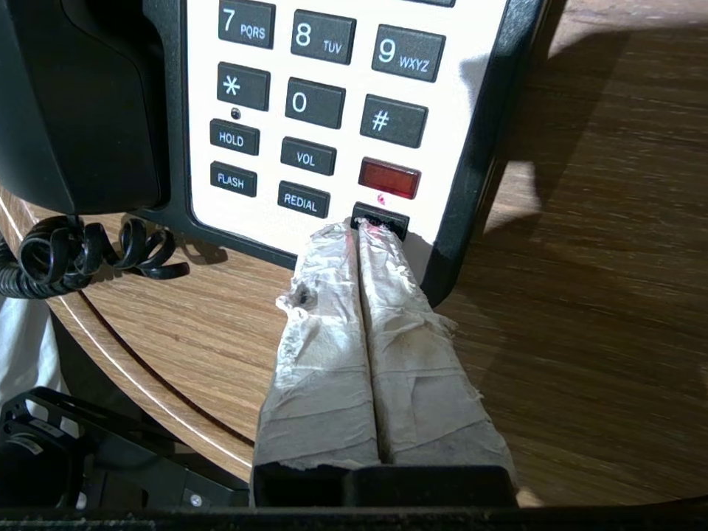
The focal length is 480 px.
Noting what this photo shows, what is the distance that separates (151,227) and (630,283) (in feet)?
0.457

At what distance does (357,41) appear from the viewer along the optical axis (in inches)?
3.85

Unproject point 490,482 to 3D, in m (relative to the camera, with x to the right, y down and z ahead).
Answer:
(0.019, 0.030, 0.067)

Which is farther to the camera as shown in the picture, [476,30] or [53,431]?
[53,431]

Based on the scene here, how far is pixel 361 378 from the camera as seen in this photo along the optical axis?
0.273 feet

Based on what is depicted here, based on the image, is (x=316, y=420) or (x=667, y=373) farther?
(x=667, y=373)

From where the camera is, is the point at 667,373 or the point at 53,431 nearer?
the point at 667,373

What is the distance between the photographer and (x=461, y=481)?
0.066m

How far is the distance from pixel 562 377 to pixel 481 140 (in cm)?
8.6

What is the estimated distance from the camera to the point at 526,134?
126 millimetres

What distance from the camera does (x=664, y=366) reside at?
0.138 m

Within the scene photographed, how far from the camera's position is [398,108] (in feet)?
0.334

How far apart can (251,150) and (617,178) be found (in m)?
0.092

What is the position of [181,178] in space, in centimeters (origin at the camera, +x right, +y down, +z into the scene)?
(-4.9, -2.4, 12.9)

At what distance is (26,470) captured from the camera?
0.411 metres

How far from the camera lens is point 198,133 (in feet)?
0.397

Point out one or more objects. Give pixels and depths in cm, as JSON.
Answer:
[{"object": "red key", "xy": [388, 178], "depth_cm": 11.1}]

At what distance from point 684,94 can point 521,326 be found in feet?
0.232
